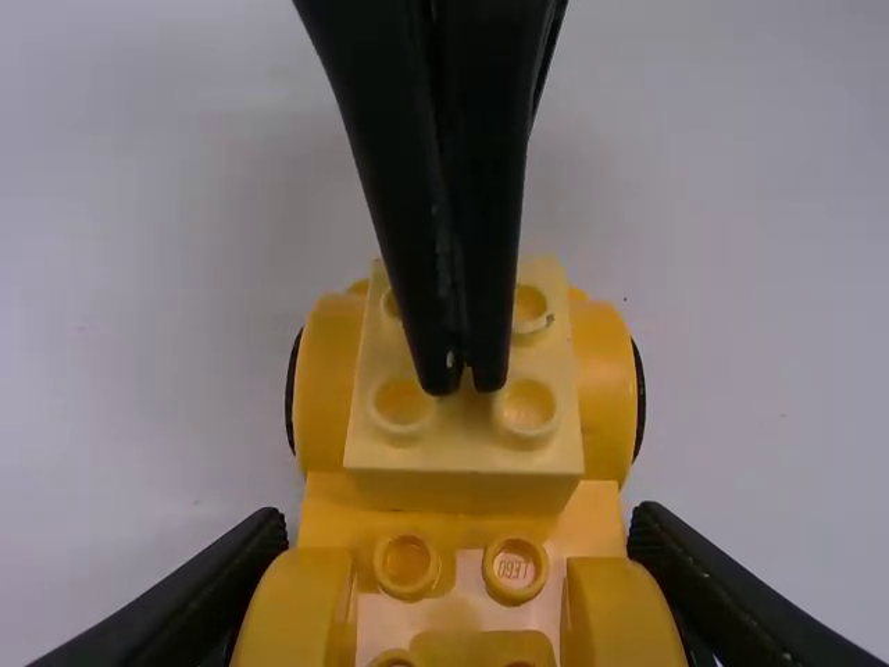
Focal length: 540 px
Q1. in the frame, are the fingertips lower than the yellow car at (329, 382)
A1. Yes.

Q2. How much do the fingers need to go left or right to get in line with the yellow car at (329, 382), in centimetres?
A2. 2.1 cm to the left.

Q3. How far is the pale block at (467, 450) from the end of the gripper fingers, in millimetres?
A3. 30 mm.

